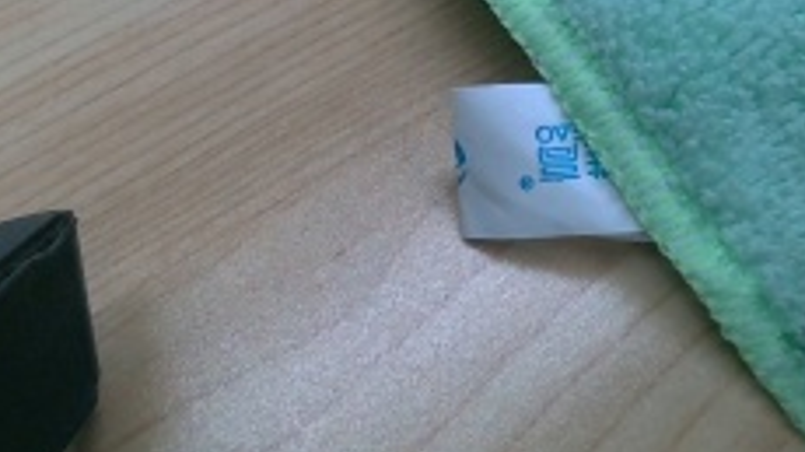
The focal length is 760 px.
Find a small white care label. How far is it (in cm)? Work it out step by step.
Position in the image: (537, 194)
Endpoints: (549, 92), (549, 236)
Size in pixels = 236 - 92 = 144 px
Actual size ≈ 1.9 cm
Distance = focal length * actual size / size in pixels = 760 * 1.9 / 144 = 10.0 cm
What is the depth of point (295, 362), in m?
0.099
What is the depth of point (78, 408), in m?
0.090
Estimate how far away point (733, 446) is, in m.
0.095
